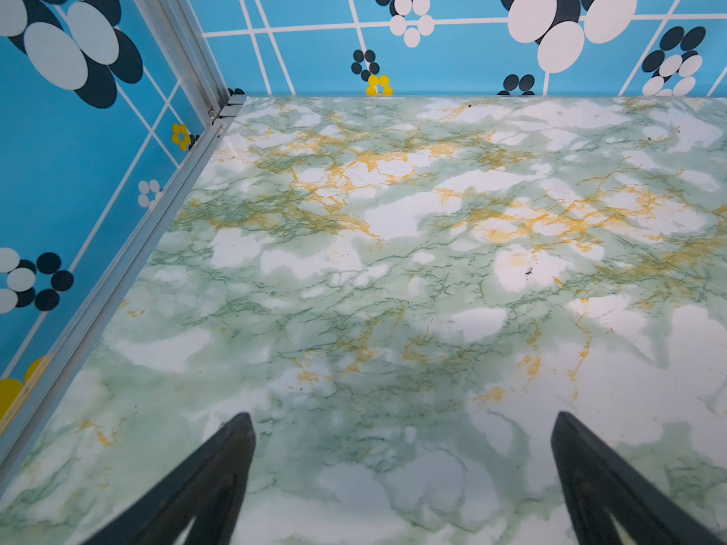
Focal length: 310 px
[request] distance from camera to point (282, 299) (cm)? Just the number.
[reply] 24.8
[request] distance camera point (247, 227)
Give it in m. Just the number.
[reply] 0.294
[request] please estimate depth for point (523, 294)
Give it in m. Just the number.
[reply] 0.221
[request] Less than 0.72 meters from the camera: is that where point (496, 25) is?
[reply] yes
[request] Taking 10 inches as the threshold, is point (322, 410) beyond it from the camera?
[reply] no
